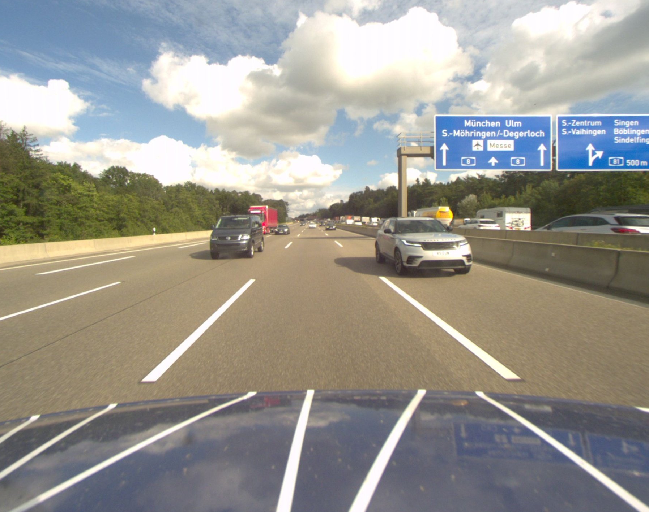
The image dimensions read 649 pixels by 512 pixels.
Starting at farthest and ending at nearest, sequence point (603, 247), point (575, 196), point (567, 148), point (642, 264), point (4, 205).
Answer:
point (575, 196)
point (4, 205)
point (567, 148)
point (603, 247)
point (642, 264)

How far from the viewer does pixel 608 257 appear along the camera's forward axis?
7.29 metres

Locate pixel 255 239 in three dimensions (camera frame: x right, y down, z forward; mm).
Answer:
(-3297, -798, 15366)

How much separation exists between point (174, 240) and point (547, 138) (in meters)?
32.3

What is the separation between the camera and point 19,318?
20.0 feet

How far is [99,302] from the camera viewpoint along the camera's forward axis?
7428mm

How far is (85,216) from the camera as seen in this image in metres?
50.3

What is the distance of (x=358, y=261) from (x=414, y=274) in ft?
11.8

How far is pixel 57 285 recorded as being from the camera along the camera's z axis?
9.43 meters

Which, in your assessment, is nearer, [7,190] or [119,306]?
[119,306]

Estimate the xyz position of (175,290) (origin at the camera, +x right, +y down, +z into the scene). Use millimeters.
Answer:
(-3890, 863, 8505)

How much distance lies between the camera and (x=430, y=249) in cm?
1113

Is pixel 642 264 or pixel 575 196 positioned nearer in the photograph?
pixel 642 264

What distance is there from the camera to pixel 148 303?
7108mm

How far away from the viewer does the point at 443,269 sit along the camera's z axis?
10958 millimetres

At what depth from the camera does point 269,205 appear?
4696cm

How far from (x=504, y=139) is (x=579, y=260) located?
20780 millimetres

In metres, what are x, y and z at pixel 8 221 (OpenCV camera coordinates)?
(-41.00, -4.52, 40.80)

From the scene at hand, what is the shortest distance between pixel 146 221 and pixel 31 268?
63436 millimetres

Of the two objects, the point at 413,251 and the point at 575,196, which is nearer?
the point at 413,251

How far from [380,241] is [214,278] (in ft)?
18.9

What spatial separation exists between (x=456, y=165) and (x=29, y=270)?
86.0 feet

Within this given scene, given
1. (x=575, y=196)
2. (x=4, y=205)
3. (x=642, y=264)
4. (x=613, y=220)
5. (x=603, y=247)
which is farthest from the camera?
(x=575, y=196)
